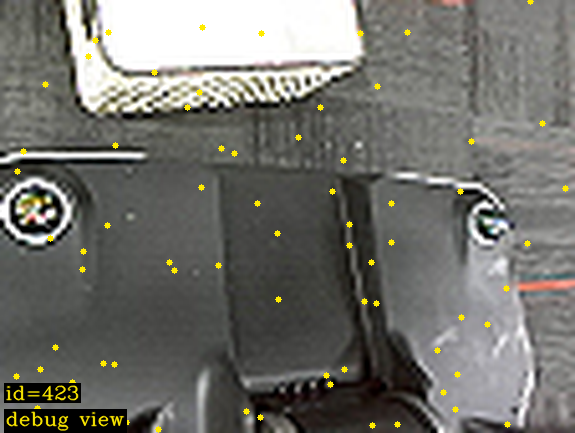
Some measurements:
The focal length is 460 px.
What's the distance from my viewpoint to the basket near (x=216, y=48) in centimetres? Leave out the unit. 58.6
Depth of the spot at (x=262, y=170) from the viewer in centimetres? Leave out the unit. 55.2
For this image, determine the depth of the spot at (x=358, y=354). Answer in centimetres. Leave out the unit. 54.4
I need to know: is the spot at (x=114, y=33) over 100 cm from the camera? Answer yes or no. no
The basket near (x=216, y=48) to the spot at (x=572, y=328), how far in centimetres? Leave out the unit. 108.0
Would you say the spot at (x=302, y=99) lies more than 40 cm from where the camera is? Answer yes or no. yes
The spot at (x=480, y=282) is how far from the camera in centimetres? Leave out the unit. 62.0
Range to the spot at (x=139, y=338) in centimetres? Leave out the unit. 39.6
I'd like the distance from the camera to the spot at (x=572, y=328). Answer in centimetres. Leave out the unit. 117.2
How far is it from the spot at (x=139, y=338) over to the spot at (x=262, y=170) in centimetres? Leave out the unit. 24.9
